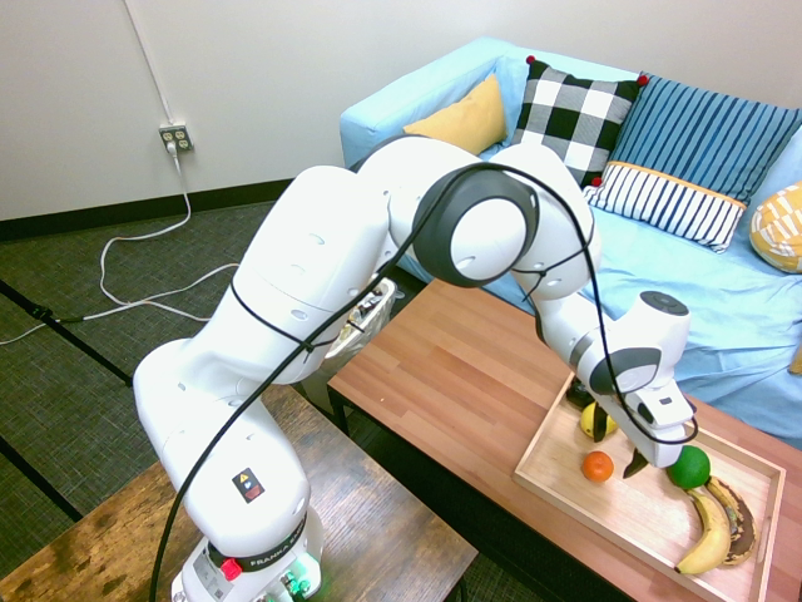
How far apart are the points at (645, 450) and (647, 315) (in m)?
0.235
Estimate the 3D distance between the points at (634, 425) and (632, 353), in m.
0.194
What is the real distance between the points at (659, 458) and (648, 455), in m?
0.029
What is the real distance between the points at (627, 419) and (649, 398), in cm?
8.5
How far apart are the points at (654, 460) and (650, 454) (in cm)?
1.1
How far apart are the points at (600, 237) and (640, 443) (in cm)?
42.7
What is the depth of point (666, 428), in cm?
73.3
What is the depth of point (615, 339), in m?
0.677
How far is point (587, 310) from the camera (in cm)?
73.8
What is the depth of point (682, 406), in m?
0.732
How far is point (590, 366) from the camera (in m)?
0.684
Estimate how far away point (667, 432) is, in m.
0.730
